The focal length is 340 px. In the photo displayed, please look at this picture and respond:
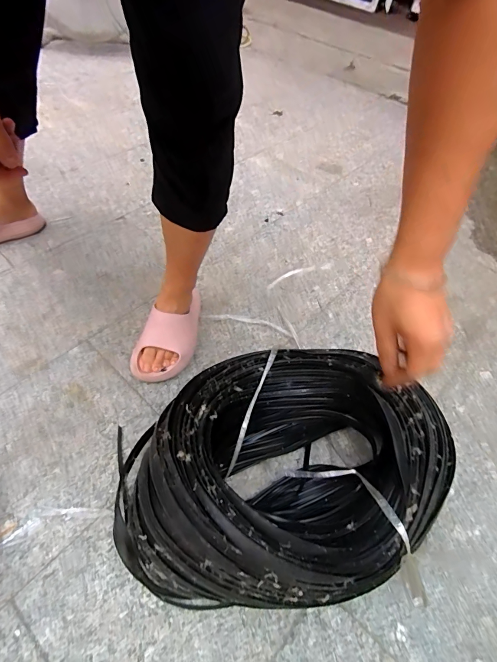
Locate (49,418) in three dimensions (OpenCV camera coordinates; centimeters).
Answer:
(-35.1, 15.5, 60.8)

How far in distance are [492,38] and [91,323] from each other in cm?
73.1

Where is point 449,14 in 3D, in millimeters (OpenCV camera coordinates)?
(138, -218, 236)

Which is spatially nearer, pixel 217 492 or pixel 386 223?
pixel 217 492

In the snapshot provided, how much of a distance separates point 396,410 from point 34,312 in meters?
0.734

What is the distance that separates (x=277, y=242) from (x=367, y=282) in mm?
259

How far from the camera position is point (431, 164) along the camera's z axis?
277 mm

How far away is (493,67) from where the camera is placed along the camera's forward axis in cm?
23.0

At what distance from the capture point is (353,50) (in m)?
1.784

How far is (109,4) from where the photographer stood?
1656mm

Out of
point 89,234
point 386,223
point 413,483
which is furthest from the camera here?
point 386,223

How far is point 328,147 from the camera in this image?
130.8cm

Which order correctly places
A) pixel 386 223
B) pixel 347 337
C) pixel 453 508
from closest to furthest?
pixel 453 508 < pixel 347 337 < pixel 386 223

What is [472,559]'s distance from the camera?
0.531 meters

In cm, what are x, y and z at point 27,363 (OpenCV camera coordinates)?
(-42.7, 6.3, 66.7)

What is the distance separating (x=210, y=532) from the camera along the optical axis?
0.386 meters

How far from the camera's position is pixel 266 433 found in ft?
1.868

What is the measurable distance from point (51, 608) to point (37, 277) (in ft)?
2.108

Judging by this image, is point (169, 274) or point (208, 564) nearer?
point (208, 564)

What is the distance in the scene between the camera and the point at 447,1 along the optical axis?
0.768 ft

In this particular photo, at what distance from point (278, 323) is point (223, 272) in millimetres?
201

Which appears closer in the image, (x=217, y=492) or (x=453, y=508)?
(x=217, y=492)

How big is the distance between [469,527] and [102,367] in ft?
2.286
